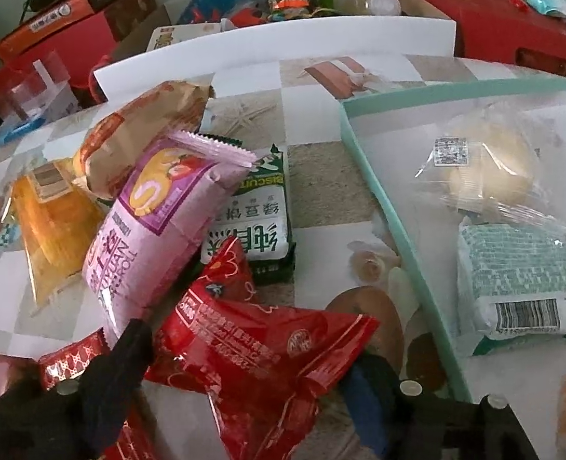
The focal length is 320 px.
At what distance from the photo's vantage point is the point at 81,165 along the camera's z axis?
13.3cm

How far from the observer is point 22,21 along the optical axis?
1.210ft

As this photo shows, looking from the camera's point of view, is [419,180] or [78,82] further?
[78,82]

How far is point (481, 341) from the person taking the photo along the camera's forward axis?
10.7cm

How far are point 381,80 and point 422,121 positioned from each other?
63 millimetres

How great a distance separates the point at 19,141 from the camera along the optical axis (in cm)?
27.7

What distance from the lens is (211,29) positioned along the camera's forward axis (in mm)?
372

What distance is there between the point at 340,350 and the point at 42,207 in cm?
17.6

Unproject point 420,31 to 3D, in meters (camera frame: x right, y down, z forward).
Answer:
(0.151, -0.203, 0.264)

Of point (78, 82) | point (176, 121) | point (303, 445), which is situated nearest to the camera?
point (303, 445)

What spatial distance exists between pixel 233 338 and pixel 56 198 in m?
0.145

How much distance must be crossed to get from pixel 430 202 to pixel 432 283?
0.162 feet

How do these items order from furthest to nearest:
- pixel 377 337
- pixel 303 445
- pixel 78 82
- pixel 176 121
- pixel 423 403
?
pixel 78 82 → pixel 176 121 → pixel 377 337 → pixel 303 445 → pixel 423 403

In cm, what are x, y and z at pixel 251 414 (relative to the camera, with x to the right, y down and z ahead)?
(-0.8, 5.7, 8.8)

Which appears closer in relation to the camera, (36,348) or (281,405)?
(281,405)

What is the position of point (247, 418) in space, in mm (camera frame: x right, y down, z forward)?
(-9, 59, 87)

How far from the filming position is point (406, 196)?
17.0 centimetres

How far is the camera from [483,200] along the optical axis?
0.125 m

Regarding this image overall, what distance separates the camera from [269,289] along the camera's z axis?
0.152m

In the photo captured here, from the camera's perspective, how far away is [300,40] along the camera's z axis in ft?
0.912

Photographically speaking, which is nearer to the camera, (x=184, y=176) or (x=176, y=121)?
(x=184, y=176)

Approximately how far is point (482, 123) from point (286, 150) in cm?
12.5

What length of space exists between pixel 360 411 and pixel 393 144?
163mm
